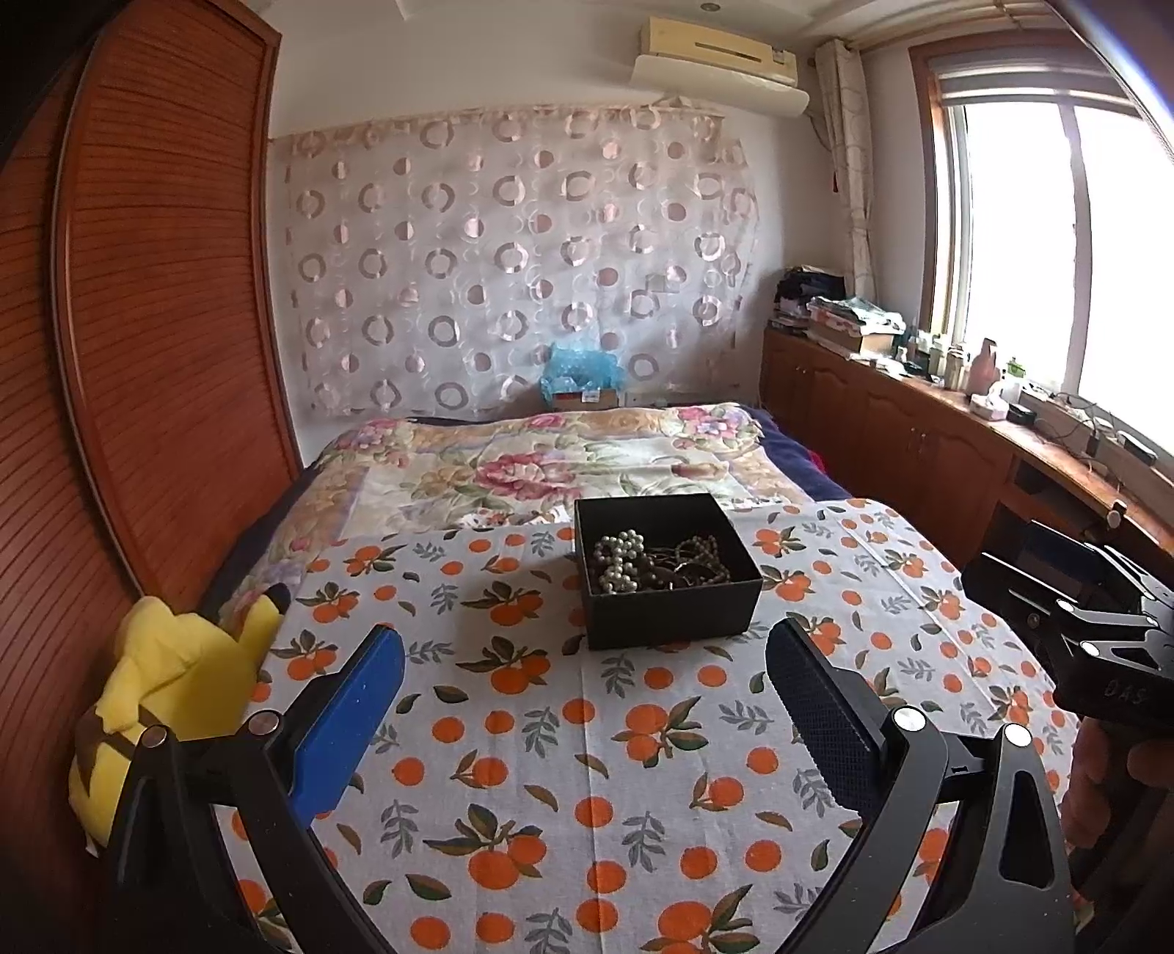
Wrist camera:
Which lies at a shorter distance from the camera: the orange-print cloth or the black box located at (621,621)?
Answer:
The orange-print cloth is nearer the lens.
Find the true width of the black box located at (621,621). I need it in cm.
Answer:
14.0 cm
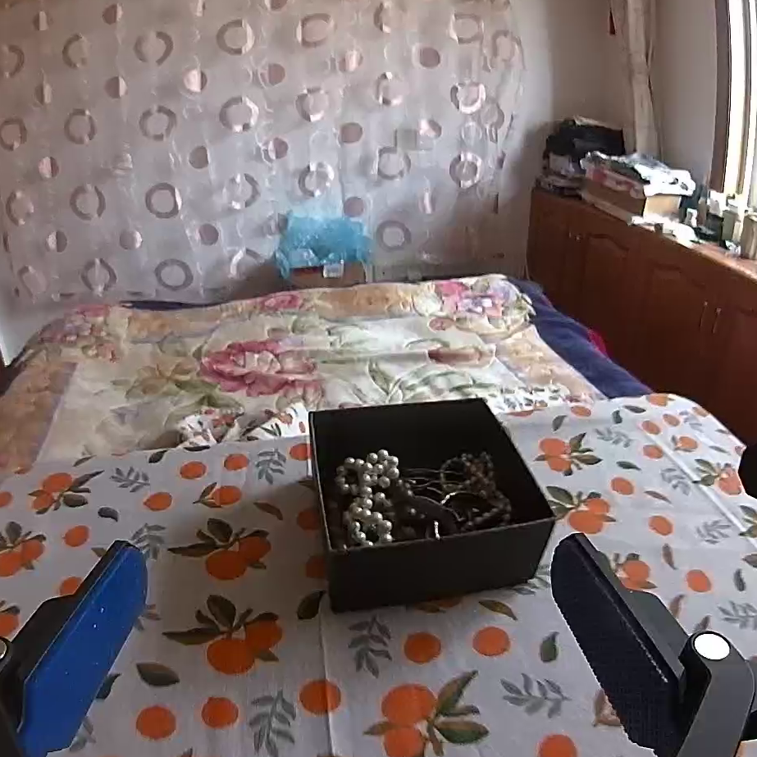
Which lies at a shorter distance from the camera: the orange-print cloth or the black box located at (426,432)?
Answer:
The orange-print cloth is nearer the lens.
